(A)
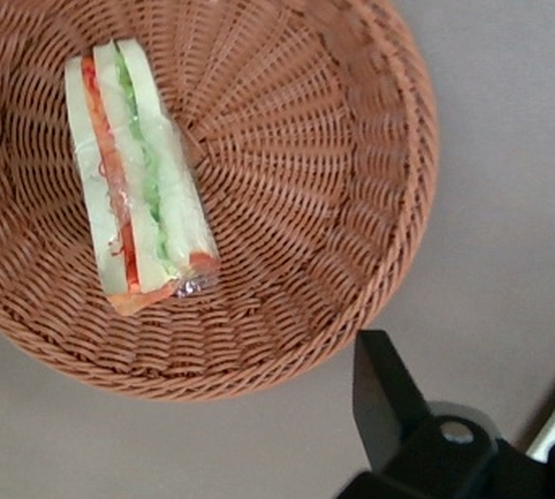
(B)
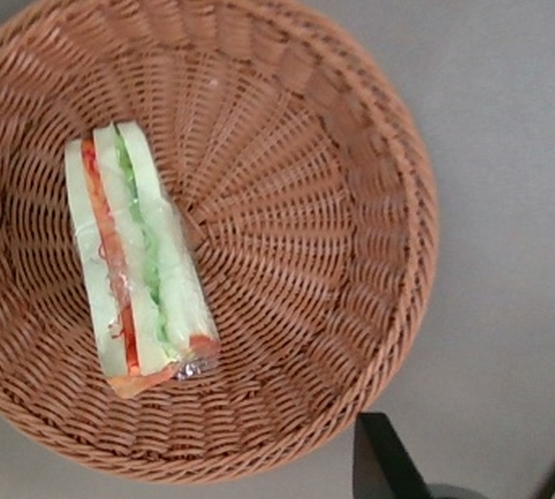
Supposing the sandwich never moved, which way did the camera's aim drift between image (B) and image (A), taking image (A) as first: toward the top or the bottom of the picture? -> the top
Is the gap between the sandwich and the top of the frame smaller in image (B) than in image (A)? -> no
